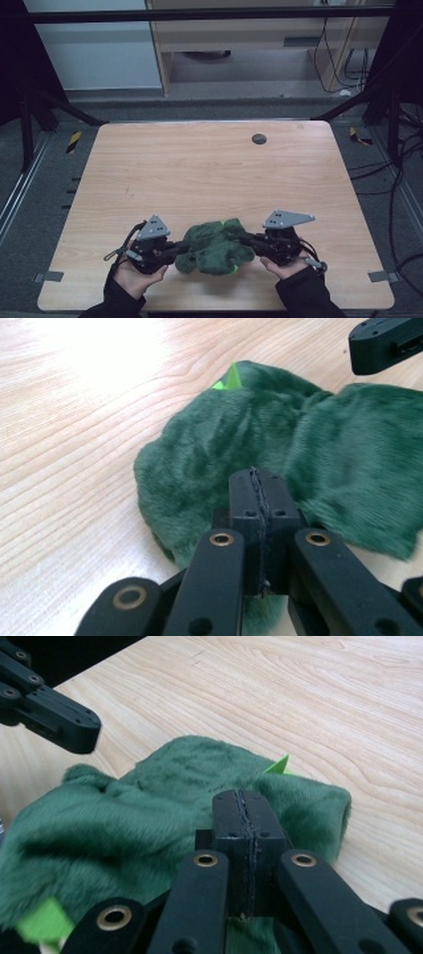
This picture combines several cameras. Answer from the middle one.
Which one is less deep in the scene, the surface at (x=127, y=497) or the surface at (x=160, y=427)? the surface at (x=127, y=497)
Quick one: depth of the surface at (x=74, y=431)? around 22 centimeters
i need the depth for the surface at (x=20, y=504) around 18 centimeters
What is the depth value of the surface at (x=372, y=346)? around 15 centimeters
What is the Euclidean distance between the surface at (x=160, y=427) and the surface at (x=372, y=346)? around 15 centimeters
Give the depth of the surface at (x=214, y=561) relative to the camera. around 6 centimeters
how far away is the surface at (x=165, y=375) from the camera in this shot around 26 centimeters
